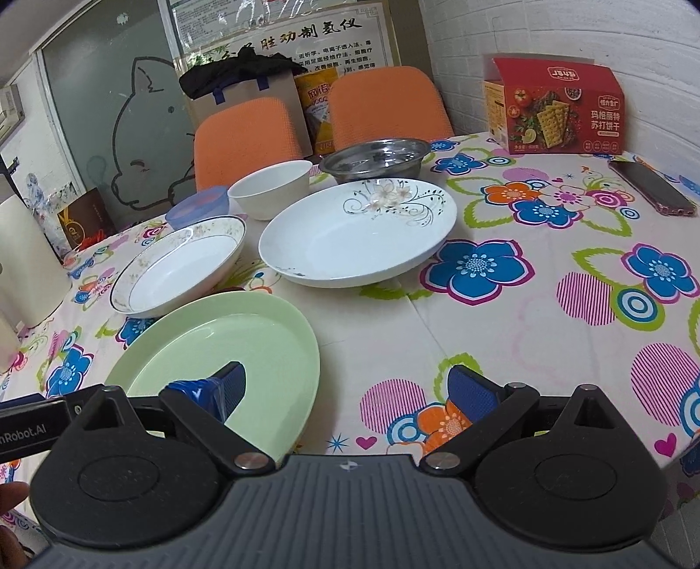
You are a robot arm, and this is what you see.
Would you say the spot at column 330, row 29 sits under 500 mm away from the camera? No.
Tell me the distance between the camera and the spot at column 410, row 40. Measure in mm. Digits only. 1111
depth from camera for the spot at column 212, row 387
Measure in mm. Digits only. 101
How far does the camera sit from the spot at column 458, row 273, in mm? Digits only. 244
Check which of the spot at column 398, row 152 and the spot at column 127, row 83 is farther from the camera. spot at column 127, row 83
Guess how far the spot at column 475, row 52 is from the lens. Measure in mm. Digits only. 781
